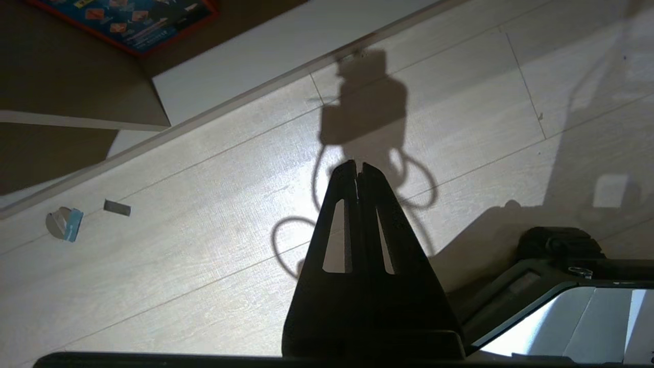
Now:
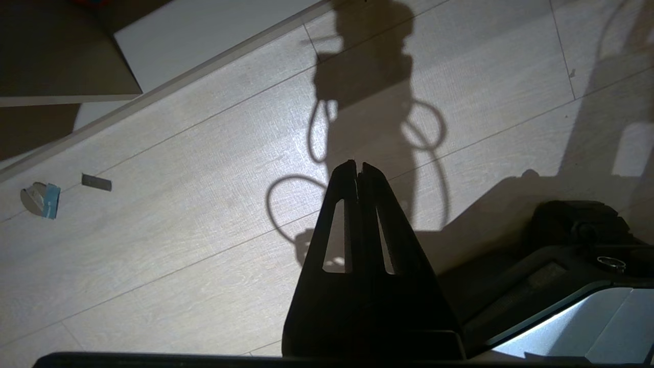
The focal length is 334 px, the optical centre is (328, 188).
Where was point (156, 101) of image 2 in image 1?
[178, 136]
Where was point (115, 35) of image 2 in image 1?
[153, 78]
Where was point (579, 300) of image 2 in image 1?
[550, 299]
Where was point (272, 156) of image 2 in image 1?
[279, 185]
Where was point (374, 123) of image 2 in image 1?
[370, 158]
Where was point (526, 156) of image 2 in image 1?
[507, 188]
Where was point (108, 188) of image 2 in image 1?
[127, 213]
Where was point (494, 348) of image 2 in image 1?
[482, 348]
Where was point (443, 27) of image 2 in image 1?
[428, 77]
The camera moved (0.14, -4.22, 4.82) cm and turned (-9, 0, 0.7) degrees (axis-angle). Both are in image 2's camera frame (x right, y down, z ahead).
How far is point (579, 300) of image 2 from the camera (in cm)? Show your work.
In image 1: (550, 299)
Lens distortion: small
Corrected for the turn = (550, 299) rotated by (9, 0, -0.7) degrees = (543, 241)
Shift in y = 241 - 300 = -59 px
Pixels from centre = 241 - 188 = 53 px
Depth = (focal length * move down - pixels from centre * move ahead) / shift = (334 * (-4.22) - 53 * 4.82) / (-59) = (-1409.48 - 255.46) / (-59) = -1664.94 / (-59) = 28.2 cm
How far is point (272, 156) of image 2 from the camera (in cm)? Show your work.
In image 1: (279, 185)
Lens distortion: small
Corrected for the turn = (279, 185) rotated by (9, 0, -0.7) degrees = (278, 133)
Shift in y = 133 - 156 = -23 px
Pixels from centre = 133 - 188 = -55 px
Depth = (focal length * move down - pixels from centre * move ahead) / shift = (334 * (-4.22) - (-55) * 4.82) / (-23) = (-1409.48 - (-265.1)) / (-23) = -1144.38 / (-23) = 49.8 cm
